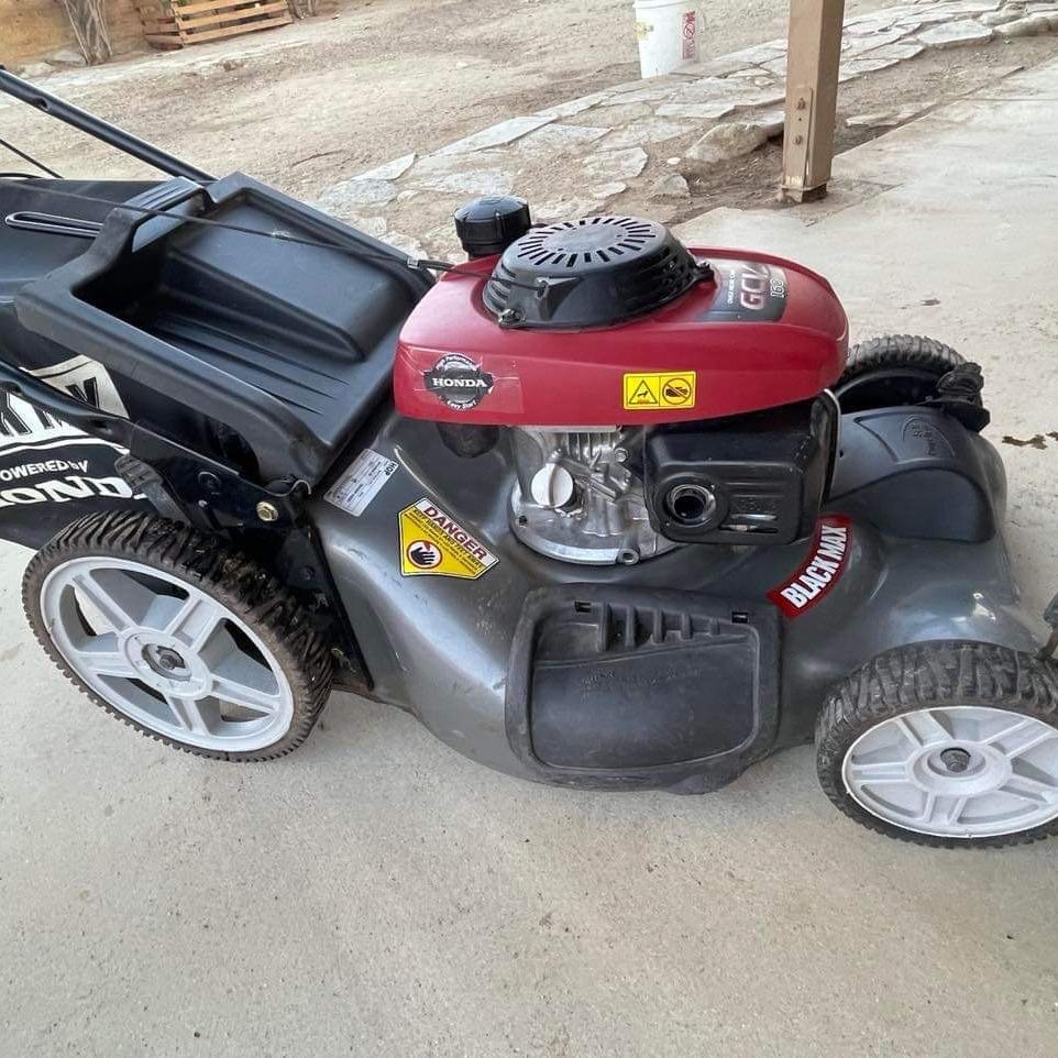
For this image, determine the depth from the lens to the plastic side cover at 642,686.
1.11 m.
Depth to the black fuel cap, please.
1.16 m.
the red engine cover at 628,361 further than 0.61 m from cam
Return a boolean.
True
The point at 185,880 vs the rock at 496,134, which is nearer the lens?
The point at 185,880.
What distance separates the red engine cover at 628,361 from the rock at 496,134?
2.33 m.
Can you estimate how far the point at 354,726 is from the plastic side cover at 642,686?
0.35 m.
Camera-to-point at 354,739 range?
1.33 m.
